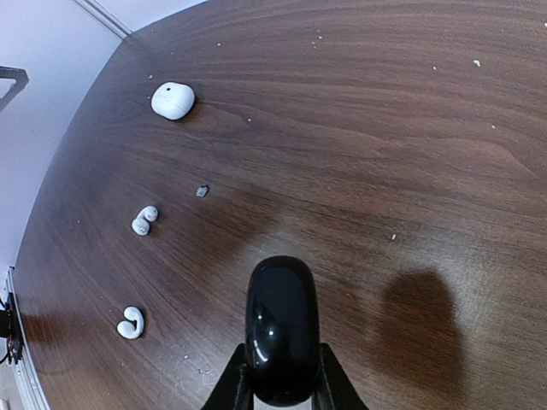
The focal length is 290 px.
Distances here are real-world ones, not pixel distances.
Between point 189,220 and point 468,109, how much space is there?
21.7 centimetres

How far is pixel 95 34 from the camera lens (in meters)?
0.587

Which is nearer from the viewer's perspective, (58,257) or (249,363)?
(249,363)

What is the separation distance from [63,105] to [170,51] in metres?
0.438

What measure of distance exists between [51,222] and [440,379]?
579 millimetres

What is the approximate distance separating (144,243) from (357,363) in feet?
0.678

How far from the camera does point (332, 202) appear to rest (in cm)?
17.2

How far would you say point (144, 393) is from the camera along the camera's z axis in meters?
0.189

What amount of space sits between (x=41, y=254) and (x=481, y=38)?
0.669 m

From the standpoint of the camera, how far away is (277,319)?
77 mm

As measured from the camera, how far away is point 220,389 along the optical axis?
0.064 meters

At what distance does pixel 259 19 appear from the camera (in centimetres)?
29.2

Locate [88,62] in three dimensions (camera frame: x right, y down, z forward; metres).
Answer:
(-0.506, -0.375, 0.599)

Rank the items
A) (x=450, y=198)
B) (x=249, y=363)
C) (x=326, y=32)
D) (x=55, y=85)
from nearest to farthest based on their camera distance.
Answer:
(x=249, y=363) < (x=450, y=198) < (x=326, y=32) < (x=55, y=85)

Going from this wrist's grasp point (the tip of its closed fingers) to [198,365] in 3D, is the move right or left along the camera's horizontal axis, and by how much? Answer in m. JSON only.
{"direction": "left", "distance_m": 0.057}

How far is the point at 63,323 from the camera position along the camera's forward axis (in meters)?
0.290

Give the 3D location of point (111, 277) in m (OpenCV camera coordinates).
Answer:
(-0.171, 0.076, 0.259)

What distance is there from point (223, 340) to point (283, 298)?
11.8cm

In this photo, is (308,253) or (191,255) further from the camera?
(191,255)

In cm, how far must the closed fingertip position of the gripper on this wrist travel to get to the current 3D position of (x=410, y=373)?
7.6

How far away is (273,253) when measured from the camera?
0.179 meters

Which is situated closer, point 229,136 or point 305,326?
point 305,326

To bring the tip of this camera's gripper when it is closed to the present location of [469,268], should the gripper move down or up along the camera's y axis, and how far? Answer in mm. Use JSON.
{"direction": "up", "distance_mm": 22}

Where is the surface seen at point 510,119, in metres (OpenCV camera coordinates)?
(0.140, -0.050, 0.130)

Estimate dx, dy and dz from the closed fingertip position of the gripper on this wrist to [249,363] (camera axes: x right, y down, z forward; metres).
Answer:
(-0.010, -0.008, -0.016)

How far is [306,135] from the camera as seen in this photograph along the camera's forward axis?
7.83 inches

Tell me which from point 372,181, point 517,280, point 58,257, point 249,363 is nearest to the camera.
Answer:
point 249,363
